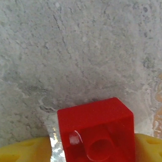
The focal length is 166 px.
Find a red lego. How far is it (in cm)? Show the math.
Location: (95, 127)
Edges: (62, 142), (134, 139)
Size in the image = sqrt((134 - 62)**2 + (142 - 139)**2) = 72 px
True size ~ 3.4 cm
Distance = focal length * true size / size in the image = 166 * 3.4 / 72 = 7.8 cm
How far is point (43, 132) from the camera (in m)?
0.088
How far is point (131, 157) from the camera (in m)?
0.081
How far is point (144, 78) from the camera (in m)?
0.093
